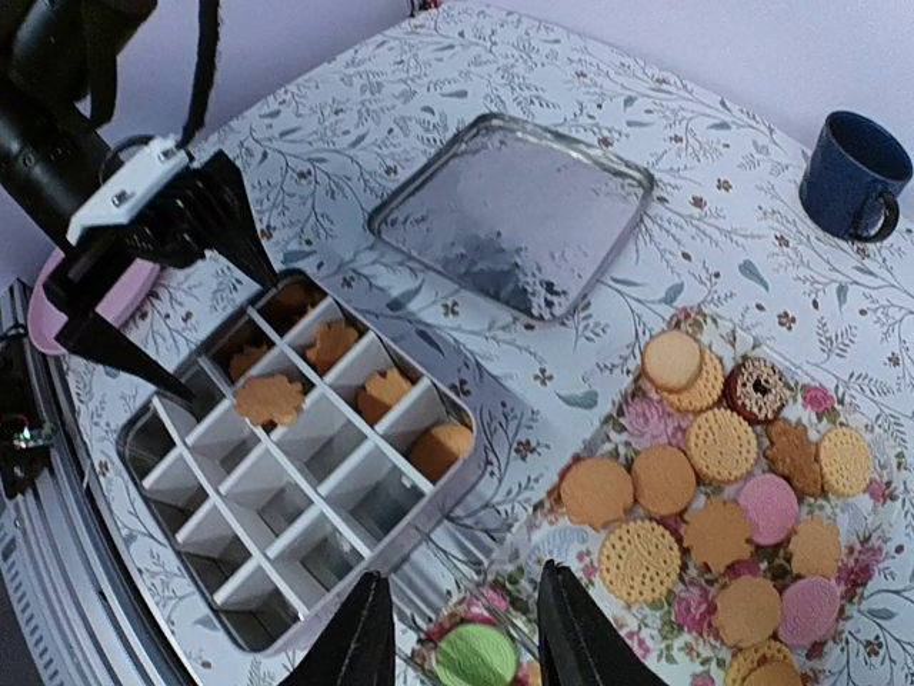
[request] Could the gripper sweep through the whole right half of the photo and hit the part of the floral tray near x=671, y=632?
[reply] yes
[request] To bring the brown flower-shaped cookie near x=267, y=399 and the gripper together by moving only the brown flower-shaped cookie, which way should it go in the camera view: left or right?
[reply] right
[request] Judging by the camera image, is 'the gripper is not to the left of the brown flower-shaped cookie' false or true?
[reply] true
